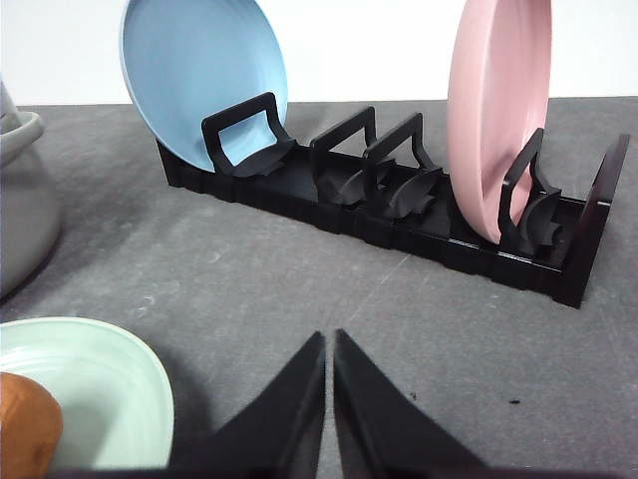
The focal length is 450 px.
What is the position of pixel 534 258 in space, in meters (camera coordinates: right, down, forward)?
(0.142, 0.014, 0.310)

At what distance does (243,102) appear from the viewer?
0.462m

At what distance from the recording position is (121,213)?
440 millimetres

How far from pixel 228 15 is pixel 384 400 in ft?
1.598

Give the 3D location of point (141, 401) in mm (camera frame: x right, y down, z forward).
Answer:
(-99, 87, 241)

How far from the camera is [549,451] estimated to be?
0.218 meters

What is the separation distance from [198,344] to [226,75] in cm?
31.3

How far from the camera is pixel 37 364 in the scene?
269 mm

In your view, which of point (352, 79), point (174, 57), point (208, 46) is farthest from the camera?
point (352, 79)

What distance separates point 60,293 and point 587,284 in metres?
0.383

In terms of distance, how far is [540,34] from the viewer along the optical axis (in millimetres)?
367

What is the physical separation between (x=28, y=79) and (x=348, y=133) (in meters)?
0.669

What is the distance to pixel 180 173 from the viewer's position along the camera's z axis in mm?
469

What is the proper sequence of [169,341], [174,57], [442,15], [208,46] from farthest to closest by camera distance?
[442,15], [208,46], [174,57], [169,341]

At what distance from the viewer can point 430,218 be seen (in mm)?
393

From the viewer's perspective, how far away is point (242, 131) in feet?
1.607

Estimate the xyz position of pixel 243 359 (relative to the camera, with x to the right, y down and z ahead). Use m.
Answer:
(-0.052, 0.075, 0.277)

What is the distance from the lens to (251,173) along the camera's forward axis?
462 mm

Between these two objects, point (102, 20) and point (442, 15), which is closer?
point (442, 15)

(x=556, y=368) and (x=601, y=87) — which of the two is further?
(x=601, y=87)

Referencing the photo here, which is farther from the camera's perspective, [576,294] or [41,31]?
[41,31]

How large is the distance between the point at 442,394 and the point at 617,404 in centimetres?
9.0

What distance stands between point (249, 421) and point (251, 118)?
1.468 feet
